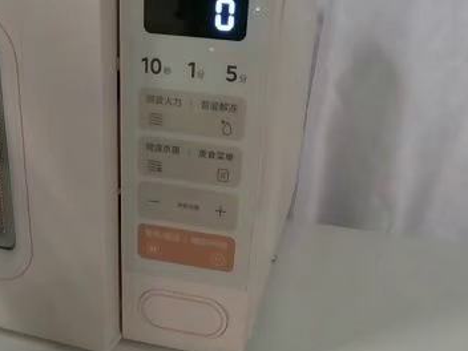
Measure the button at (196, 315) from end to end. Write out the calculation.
Actual span ≈ 5.8 cm
Opposite edges: (138, 304), (228, 322)
Apparent span = sqrt((228 - 138)^2 + (322 - 304)^2) = 92 px
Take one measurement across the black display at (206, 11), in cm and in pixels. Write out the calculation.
Actual span ≈ 5.0 cm
Opposite edges: (145, 7), (246, 15)
Apparent span = sqrt((246 - 145)^2 + (15 - 7)^2) = 101 px
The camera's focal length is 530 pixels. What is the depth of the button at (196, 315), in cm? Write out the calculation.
Distance = focal length * actual span / apparent span = 530 * 5.8 / 92 = 33.4 cm
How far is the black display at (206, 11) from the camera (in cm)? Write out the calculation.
Distance = focal length * actual span / apparent span = 530 * 5.0 / 101 = 26.2 cm
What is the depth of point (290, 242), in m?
0.52
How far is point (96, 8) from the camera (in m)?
0.26
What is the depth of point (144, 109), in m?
0.28
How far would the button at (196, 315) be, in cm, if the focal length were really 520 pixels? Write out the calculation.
Distance = focal length * actual span / apparent span = 520 * 5.8 / 92 = 32.8 cm
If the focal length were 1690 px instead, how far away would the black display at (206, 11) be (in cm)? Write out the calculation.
Distance = focal length * actual span / apparent span = 1690 * 5.0 / 101 = 83.7 cm
